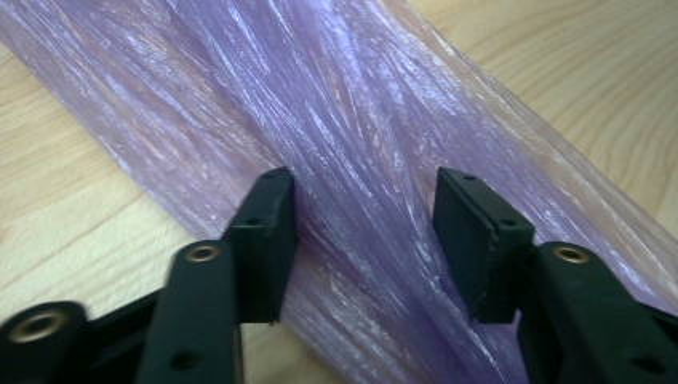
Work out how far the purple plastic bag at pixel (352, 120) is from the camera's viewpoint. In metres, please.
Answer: 0.112 metres
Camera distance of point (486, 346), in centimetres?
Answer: 8.4 centimetres
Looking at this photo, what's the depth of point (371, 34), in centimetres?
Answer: 13.3 centimetres
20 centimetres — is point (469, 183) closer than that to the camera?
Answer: yes
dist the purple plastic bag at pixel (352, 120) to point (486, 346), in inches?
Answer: 2.9 inches
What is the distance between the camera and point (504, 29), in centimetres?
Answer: 15.6 centimetres
